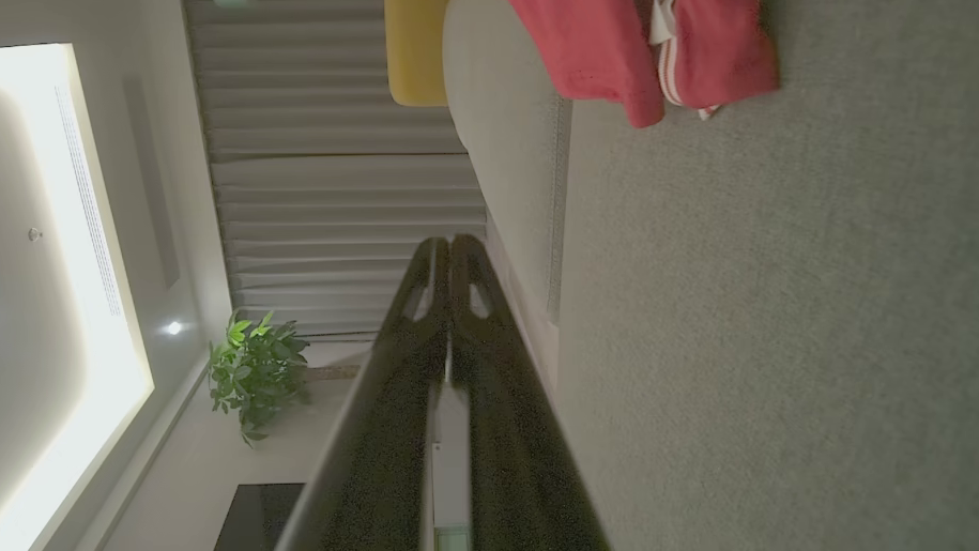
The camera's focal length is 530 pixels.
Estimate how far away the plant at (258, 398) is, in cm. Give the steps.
True span ~ 75.7 cm
Endpoints: (256, 326), (260, 440)
Span in the image = sqrt((260 - 256)**2 + (440 - 326)**2) = 114 px
Distance = focal length * true span / span in the image = 530 * 75.7 / 114 = 351.9 cm
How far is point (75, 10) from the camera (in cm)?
283.9
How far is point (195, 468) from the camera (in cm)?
324.7
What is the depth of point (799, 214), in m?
0.165
